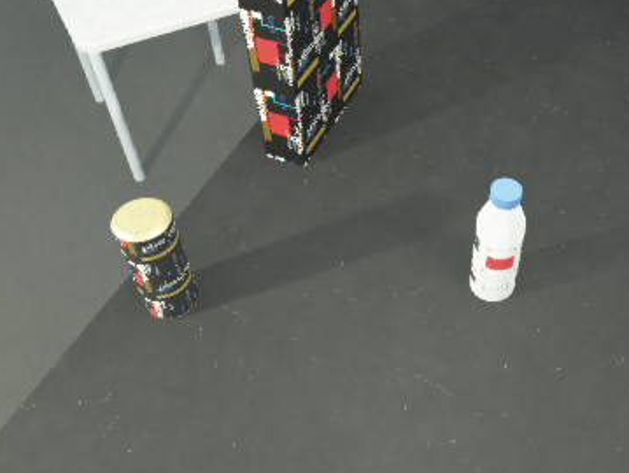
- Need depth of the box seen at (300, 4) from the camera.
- The box seen at (300, 4) appears at a camera distance of 80.3 cm.
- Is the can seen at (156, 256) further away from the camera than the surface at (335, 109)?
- no
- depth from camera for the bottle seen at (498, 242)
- The bottle seen at (498, 242) lies at roughly 72.1 cm from the camera.
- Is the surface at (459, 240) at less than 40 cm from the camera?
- no
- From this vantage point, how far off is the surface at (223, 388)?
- The surface at (223, 388) sits 76.6 cm from the camera.
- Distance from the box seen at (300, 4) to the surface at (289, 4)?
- Between the surface at (289, 4) and the box seen at (300, 4), the distance is 2.4 cm.
